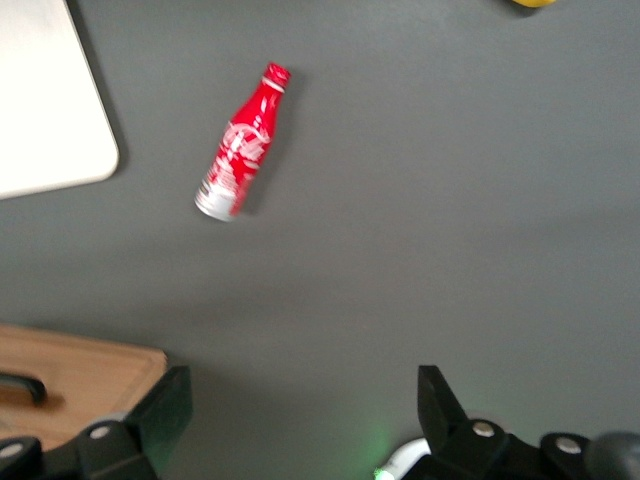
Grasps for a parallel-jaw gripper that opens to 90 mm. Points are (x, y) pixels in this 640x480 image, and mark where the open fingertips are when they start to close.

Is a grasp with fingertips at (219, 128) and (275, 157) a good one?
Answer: Yes

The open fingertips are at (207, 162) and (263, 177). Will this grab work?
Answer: Yes

